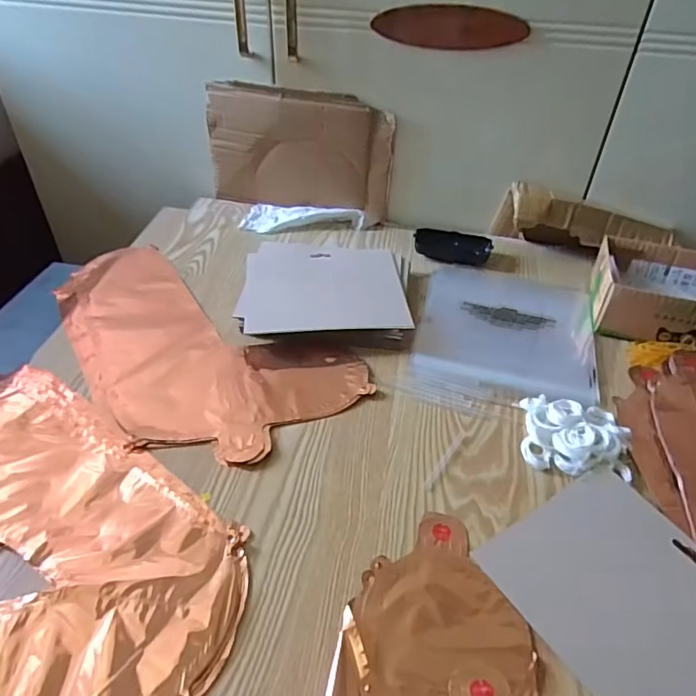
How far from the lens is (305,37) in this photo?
0.707 metres

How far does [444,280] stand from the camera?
0.729 metres

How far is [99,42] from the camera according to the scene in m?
0.943

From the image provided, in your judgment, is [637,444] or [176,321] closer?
[637,444]

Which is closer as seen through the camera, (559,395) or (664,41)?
(559,395)

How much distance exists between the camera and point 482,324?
2.188 ft

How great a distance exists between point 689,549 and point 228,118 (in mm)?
783

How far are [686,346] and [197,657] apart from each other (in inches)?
23.99

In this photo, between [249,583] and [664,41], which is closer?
[249,583]

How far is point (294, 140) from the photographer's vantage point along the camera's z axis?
2.662ft

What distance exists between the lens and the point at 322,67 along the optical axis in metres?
0.734

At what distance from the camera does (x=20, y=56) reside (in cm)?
89.0

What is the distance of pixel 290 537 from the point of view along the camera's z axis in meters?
0.442

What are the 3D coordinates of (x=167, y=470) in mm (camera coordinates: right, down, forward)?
(-165, 112, 485)

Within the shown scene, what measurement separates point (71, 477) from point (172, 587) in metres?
0.147

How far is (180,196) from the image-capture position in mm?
1185

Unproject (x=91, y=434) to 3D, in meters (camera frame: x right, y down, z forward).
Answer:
(-0.247, 0.083, 0.512)

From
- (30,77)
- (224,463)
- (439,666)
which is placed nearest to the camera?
(439,666)

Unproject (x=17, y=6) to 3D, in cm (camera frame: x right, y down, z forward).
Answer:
(-52.2, -54.1, 84.1)

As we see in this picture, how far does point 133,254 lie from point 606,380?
25.47 inches

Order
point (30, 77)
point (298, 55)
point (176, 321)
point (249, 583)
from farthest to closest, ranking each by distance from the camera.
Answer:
point (30, 77)
point (298, 55)
point (176, 321)
point (249, 583)

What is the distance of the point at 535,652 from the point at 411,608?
0.092 metres

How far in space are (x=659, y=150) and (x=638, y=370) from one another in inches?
14.76
